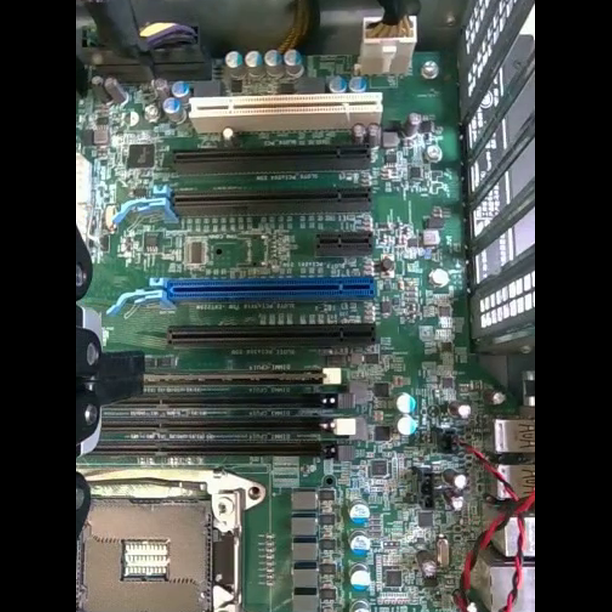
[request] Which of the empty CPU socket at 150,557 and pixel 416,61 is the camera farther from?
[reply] pixel 416,61
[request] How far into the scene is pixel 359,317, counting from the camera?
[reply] 215 millimeters
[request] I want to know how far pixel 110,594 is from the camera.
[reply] 197 millimeters
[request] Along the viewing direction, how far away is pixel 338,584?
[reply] 196 millimeters
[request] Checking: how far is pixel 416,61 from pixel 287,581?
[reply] 245 millimeters
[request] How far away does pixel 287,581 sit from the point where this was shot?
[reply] 197 millimeters
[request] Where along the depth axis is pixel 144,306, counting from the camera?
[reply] 220 millimeters
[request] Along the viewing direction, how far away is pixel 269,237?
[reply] 223 millimeters
